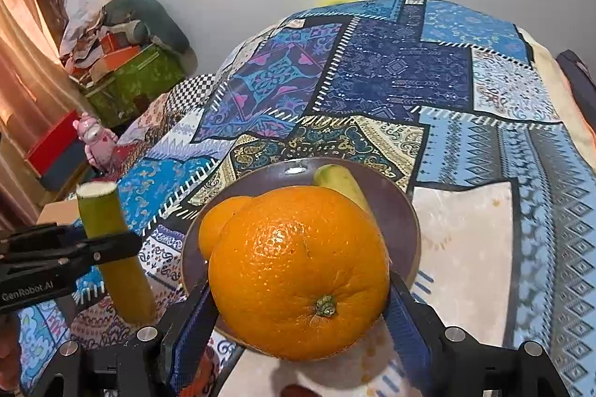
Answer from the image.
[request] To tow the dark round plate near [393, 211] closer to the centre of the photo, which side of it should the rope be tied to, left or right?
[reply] left
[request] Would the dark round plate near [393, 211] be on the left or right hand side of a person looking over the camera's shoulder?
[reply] right
